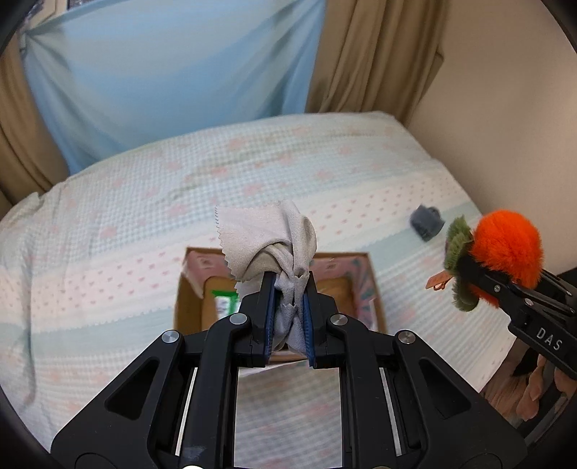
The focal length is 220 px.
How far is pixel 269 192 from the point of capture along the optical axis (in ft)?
1.944

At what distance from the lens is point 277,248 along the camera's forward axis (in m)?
0.113

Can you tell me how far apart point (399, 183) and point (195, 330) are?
2.335ft

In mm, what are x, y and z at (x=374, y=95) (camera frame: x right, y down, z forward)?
(390, -584, 804)

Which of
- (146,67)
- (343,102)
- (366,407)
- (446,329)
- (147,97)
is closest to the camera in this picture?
(366,407)

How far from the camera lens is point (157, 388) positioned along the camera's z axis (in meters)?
0.043

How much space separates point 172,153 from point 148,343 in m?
0.573

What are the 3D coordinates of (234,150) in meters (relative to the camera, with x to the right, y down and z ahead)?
(-0.162, -0.233, 0.645)

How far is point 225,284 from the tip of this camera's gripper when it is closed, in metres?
0.323

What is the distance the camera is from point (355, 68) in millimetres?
647

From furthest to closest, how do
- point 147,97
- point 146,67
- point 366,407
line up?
point 147,97, point 146,67, point 366,407

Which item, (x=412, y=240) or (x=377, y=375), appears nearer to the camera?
(x=377, y=375)

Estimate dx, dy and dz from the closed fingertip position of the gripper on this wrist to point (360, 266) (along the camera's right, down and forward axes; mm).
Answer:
(141, 40, 271)

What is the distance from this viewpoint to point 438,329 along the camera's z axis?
39.8 cm

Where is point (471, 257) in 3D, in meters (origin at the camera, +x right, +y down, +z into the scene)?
(0.153, 0.026, 0.134)

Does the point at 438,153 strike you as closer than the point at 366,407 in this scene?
No

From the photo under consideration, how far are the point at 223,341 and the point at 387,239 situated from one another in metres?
0.554

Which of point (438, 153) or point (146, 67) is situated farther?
point (438, 153)

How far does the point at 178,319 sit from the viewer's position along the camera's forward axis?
0.286m

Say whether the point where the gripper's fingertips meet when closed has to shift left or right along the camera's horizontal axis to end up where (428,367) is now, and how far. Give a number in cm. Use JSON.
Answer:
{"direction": "right", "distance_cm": 4.8}

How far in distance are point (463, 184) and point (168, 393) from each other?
1.104m

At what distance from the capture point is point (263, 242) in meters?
0.111

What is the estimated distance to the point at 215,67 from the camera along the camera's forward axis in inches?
26.03

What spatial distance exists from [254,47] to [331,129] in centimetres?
46.3

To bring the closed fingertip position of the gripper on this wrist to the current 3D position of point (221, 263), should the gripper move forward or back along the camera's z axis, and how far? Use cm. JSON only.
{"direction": "forward", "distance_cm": 25.4}

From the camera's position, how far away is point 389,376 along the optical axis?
6.3cm

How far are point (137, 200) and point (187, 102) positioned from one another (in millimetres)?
461
